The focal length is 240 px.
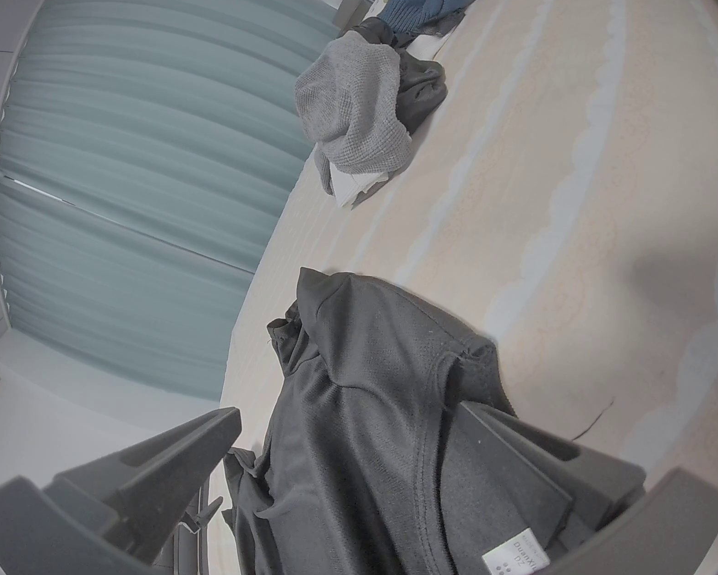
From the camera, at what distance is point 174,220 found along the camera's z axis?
3.833ft

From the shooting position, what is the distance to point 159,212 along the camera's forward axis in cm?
111.2

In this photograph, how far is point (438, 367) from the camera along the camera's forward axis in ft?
0.351

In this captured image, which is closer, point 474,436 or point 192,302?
point 474,436

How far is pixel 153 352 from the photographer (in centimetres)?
155.7

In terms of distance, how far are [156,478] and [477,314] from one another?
13.3cm

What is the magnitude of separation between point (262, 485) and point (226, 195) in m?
1.422

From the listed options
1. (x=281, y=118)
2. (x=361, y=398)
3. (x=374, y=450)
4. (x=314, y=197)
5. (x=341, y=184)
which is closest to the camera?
(x=374, y=450)

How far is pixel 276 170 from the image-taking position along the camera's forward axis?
1.229 m

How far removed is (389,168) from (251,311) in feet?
2.443

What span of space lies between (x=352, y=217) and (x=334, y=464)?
0.246 meters

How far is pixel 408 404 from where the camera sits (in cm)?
11.3

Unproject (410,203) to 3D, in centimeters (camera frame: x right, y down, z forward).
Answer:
(4.2, -6.7, 18.3)

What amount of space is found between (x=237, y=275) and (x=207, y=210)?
468 millimetres

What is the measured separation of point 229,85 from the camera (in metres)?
0.914

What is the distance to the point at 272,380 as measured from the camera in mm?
333

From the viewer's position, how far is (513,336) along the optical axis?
0.288ft

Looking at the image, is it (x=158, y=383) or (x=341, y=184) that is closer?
(x=341, y=184)

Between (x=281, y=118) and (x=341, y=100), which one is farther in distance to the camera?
(x=281, y=118)

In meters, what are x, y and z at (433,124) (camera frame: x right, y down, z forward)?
(0.071, -0.151, 0.191)

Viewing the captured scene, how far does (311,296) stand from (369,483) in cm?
15.1

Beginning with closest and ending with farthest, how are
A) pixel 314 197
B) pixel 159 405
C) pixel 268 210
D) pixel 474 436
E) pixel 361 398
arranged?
pixel 474 436 → pixel 361 398 → pixel 314 197 → pixel 268 210 → pixel 159 405

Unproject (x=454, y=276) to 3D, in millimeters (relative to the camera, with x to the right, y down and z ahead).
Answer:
(52, -6, 126)
